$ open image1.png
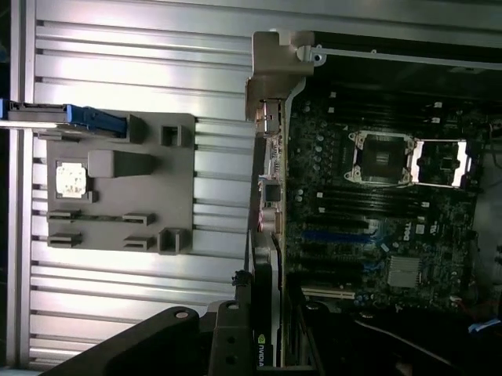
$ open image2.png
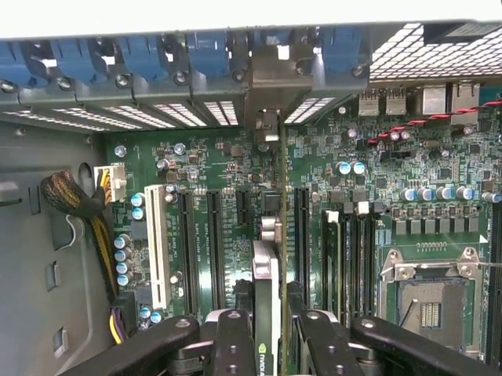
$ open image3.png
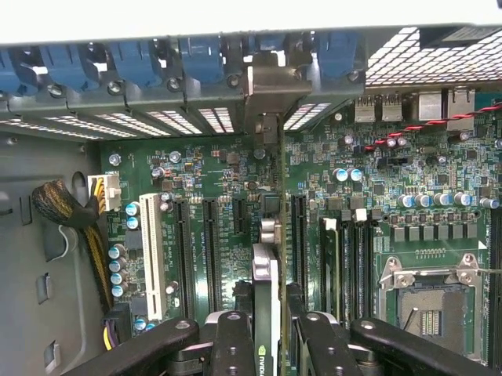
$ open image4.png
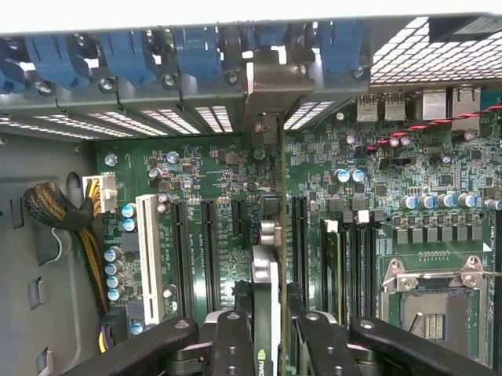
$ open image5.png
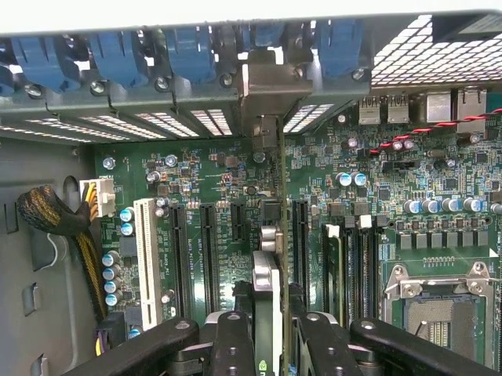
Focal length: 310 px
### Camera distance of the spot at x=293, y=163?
207 mm

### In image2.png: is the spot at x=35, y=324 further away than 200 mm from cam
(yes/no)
no

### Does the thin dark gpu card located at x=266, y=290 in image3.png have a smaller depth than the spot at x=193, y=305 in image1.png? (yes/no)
yes

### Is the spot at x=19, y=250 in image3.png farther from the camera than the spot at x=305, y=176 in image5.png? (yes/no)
no

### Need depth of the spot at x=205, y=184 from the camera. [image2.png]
219 mm

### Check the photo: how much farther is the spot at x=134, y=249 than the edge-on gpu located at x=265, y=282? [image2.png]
86 mm

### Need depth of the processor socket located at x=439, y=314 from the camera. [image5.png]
213 mm

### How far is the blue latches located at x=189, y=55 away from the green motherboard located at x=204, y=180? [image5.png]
127 mm

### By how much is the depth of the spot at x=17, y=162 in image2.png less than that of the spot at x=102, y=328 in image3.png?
76 mm

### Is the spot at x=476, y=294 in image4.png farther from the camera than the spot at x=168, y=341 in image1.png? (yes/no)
yes

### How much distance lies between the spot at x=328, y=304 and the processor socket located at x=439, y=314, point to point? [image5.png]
78 mm

